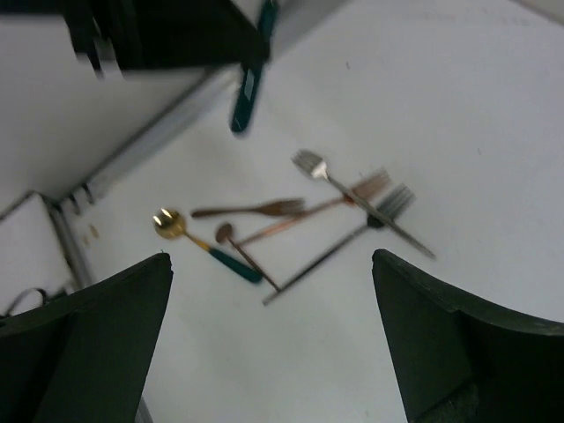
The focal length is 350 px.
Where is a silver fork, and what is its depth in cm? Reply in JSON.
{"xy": [312, 163], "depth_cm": 45.7}
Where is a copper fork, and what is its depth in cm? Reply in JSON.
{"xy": [371, 185], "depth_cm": 42.8}
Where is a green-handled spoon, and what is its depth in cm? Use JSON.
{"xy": [171, 226], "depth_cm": 47.9}
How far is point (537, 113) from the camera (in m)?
0.403
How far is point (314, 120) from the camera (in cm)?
48.7
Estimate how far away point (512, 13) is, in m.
0.457
